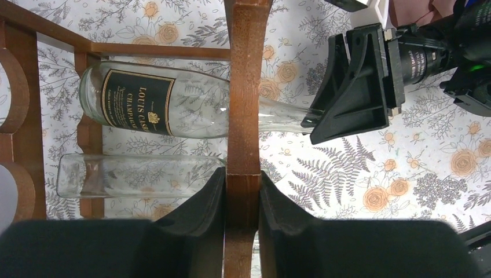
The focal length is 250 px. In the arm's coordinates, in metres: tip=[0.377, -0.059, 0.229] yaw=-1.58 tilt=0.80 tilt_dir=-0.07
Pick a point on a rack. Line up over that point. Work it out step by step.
Rack: pixel (26, 28)
Spot straight below the gripper: (243, 173)
Gap right in the picture ≈ -0.188 m
Gap up in the picture ≈ 0.113 m
Picture right, in the arm's axes = (cos(yaw), sin(yaw)) = (cos(-1.58), sin(-1.58)) = (-0.009, -1.000)
Picture up, in the arm's axes = (-sin(yaw), cos(yaw)) = (1.000, -0.009)
Move = gap right × picture right + gap up × picture up = -0.188 × (-0.009, -1.000) + 0.113 × (1.000, -0.009) = (0.115, 0.187) m
New position = tip + move = (0.377, -0.059) + (0.115, 0.187) = (0.492, 0.128) m
Distance to move = √(0.115² + 0.187²) = 0.220 m
Lined up before the move (within 0.02 m)? 0.220 ≥ 0.02, so no
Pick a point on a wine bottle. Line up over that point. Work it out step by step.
Wine bottle: pixel (142, 98)
Spot straight below the gripper: (243, 173)
Gap right in the picture ≈ -0.087 m
Gap up in the picture ≈ 0.052 m
Picture right, in the arm's axes = (cos(yaw), sin(yaw)) = (cos(-1.58), sin(-1.58)) = (-0.009, -1.000)
Picture up, in the arm's axes = (-sin(yaw), cos(yaw)) = (1.000, -0.009)
Move = gap right × picture right + gap up × picture up = -0.087 × (-0.009, -1.000) + 0.052 × (1.000, -0.009) = (0.053, 0.087) m
New position = tip + move = (0.377, -0.059) + (0.053, 0.087) = (0.430, 0.028) m
Distance to move = √(0.053² + 0.087²) = 0.102 m
Lined up before the move (within 0.02 m)? 0.102 ≥ 0.02, so no
